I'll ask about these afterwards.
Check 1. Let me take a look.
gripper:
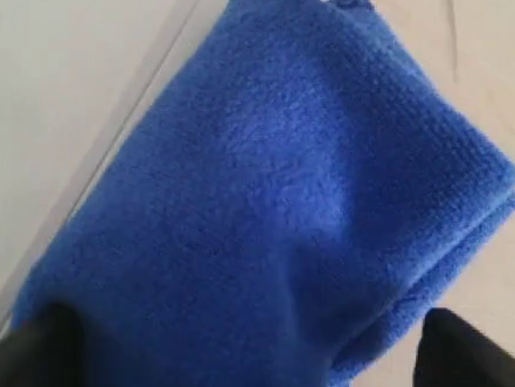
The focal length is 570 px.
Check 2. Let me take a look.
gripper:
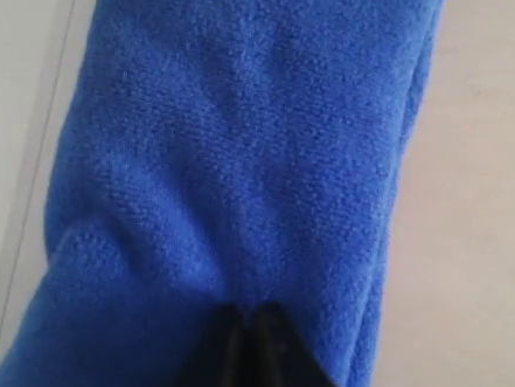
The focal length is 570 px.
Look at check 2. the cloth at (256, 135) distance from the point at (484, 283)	8.0cm
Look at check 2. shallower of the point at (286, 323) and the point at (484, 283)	the point at (286, 323)
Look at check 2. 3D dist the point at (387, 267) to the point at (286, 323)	5.3cm
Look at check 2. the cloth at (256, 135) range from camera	11.7cm
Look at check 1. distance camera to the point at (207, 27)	14.0cm
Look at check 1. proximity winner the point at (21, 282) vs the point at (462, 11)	the point at (21, 282)
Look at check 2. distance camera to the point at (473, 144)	15.9cm
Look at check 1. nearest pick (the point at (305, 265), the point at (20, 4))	the point at (305, 265)
